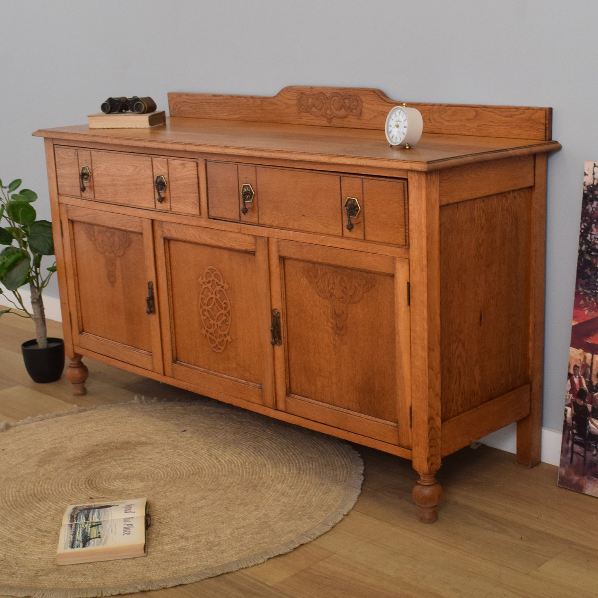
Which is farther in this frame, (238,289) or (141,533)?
(238,289)

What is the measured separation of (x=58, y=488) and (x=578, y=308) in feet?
5.15

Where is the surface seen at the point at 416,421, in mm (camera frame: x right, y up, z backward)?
(299, -312, -2125)

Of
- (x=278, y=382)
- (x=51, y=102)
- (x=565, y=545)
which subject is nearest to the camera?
(x=565, y=545)

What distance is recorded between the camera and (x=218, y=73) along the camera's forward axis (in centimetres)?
317

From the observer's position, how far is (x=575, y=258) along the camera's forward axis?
2.34 m

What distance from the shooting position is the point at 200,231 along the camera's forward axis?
2.54m

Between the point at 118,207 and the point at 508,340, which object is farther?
the point at 118,207

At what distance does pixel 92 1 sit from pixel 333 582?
268 centimetres

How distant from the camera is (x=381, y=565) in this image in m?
2.01

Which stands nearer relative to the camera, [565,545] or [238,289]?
[565,545]

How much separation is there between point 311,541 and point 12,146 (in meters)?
2.87

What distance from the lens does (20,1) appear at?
390 cm

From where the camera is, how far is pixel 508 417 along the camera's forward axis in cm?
238

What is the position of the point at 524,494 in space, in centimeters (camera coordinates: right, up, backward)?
(63, -55, -233)

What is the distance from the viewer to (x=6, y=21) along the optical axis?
400cm

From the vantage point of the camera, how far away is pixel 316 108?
9.17ft

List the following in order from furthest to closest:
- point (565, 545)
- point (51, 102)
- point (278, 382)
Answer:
point (51, 102) > point (278, 382) > point (565, 545)

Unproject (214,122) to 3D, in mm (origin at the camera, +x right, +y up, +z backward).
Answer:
(-309, 645, -3057)

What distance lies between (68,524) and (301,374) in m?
0.74

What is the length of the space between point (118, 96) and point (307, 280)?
172cm

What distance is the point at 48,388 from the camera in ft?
10.7

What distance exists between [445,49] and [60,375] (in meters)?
1.97
